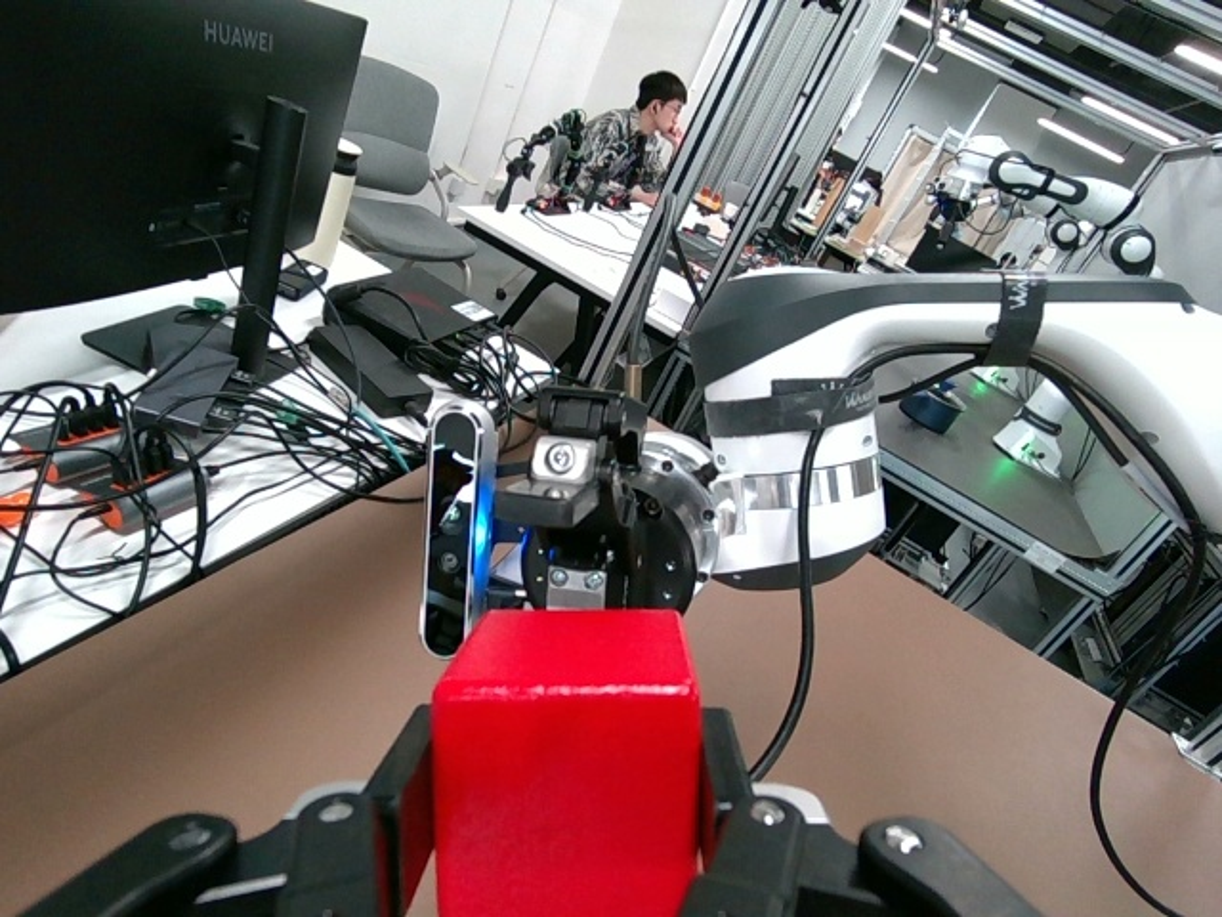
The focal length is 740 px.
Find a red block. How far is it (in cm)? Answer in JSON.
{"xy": [566, 711], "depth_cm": 13.2}
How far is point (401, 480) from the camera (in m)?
0.91
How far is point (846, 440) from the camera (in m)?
0.39
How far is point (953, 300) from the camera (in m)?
0.38
